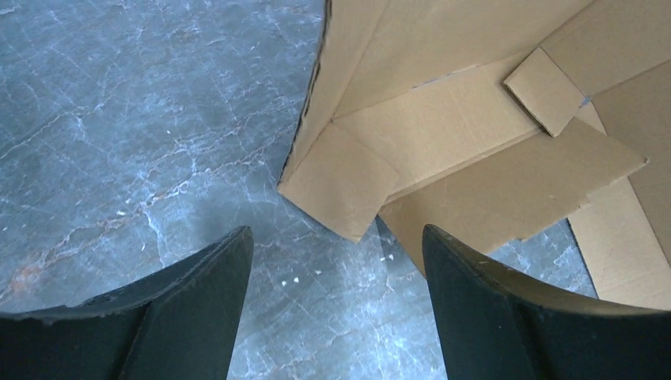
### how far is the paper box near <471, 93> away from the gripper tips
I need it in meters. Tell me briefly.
Measured at the fingertips, my distance to the paper box near <471, 93> is 0.163 m.

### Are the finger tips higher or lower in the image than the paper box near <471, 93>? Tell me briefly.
The finger tips are lower in the image.

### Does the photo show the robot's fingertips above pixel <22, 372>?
Yes.

